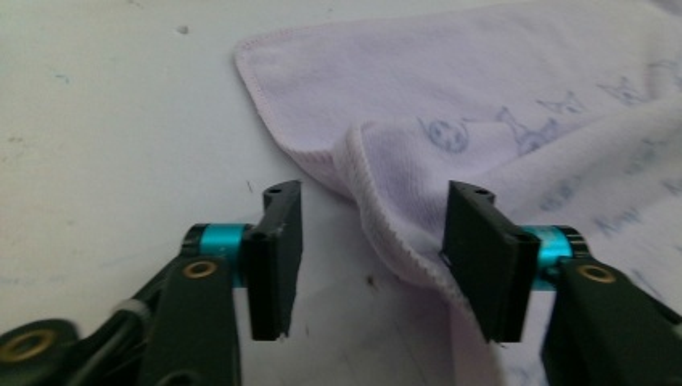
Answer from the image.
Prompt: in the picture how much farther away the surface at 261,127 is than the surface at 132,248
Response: 0.037 m

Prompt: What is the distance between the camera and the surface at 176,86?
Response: 0.157 m

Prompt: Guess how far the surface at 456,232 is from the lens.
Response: 0.096 m

